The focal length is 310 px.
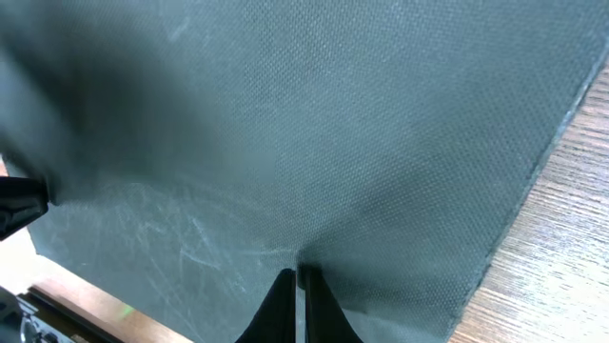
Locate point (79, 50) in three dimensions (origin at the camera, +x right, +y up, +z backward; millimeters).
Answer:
(-68, 37, -94)

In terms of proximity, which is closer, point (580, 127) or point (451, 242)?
point (451, 242)

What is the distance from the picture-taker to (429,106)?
0.061m

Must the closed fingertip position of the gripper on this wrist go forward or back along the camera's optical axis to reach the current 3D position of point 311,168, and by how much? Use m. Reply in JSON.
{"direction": "back", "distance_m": 0.018}

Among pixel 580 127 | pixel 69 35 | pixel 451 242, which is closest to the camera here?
pixel 451 242

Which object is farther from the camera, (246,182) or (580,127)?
(580,127)

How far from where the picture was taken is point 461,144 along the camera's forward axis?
0.202 ft

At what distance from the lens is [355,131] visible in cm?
6.9

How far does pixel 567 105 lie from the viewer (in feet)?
0.174

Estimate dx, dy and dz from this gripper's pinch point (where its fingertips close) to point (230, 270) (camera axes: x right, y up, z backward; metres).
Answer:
(-0.024, 0.001, -0.010)

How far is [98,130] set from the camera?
0.348 feet

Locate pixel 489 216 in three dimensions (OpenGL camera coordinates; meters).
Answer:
(0.040, -0.010, -0.064)

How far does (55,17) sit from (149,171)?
0.054m

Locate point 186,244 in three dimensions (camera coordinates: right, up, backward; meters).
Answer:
(-0.041, -0.026, -0.109)

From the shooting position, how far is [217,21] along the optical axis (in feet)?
0.238

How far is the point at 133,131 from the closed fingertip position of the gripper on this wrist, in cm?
7.2

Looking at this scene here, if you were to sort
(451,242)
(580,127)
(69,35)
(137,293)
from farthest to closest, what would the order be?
(137,293) > (580,127) > (69,35) > (451,242)

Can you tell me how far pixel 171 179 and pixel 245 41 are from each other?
5.2cm

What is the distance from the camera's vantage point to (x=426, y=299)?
0.076 m

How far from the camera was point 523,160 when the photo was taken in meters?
0.058

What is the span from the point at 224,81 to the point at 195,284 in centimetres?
7.9

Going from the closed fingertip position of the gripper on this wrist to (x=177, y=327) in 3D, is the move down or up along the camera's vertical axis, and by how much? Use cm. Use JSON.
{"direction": "down", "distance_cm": 3.5}

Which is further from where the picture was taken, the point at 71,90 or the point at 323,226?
the point at 71,90

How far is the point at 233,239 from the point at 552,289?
154mm

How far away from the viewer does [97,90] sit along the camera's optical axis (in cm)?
9.8

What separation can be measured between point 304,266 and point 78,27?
0.097m

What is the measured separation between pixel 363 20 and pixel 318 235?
0.174ft
